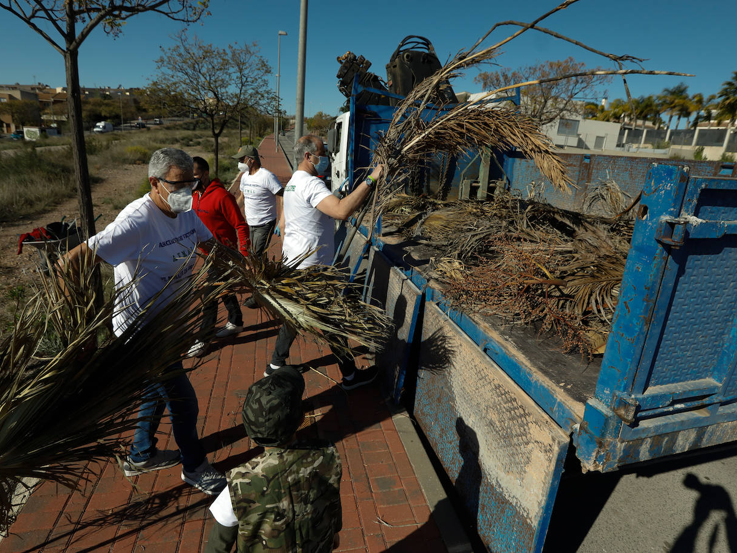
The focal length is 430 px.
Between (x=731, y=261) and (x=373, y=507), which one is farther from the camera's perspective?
(x=373, y=507)

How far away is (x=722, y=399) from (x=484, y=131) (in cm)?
227

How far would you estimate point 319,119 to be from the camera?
49131 millimetres

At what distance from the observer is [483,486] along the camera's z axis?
2.38 meters

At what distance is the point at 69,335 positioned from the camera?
206cm

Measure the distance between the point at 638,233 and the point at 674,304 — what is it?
337 millimetres

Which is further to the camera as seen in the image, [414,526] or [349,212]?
[349,212]

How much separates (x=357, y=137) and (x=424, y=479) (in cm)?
431

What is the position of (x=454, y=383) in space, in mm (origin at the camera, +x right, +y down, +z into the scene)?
(550, 682, 2738)

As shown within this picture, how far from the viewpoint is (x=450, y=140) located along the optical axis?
134 inches

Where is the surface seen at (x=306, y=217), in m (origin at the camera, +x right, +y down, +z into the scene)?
(-0.49, -0.48, 3.51)

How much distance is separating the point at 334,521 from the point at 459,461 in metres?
1.23

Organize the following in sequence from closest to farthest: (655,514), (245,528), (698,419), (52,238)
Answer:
1. (245,528)
2. (698,419)
3. (52,238)
4. (655,514)

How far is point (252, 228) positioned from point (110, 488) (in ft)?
10.4

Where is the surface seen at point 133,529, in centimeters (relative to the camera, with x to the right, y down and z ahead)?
(-134, 145, 255)

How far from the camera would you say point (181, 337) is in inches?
92.2

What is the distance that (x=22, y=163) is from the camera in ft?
56.5

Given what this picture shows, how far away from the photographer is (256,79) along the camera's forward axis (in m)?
17.9

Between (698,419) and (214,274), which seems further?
(214,274)

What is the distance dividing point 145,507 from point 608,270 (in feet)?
10.4

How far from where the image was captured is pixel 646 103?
53.0 meters

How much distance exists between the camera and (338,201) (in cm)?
316

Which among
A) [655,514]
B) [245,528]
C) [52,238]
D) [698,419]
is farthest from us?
[655,514]
